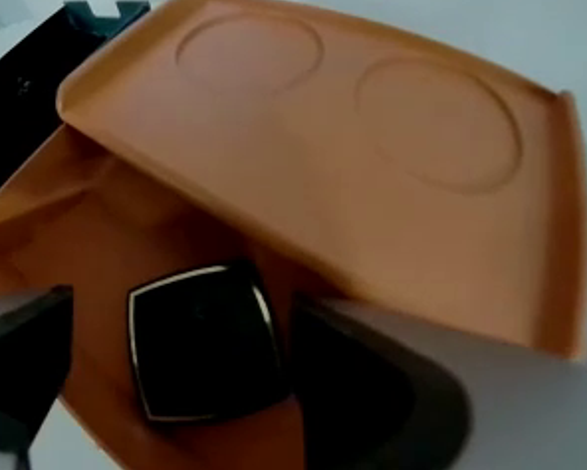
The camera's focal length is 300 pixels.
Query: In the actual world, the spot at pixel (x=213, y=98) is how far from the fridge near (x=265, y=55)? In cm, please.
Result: fridge not found
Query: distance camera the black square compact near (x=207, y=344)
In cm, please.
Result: 13 cm
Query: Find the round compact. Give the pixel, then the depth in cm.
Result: no round compact in view
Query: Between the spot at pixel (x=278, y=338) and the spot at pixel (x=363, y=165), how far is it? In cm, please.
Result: 8 cm
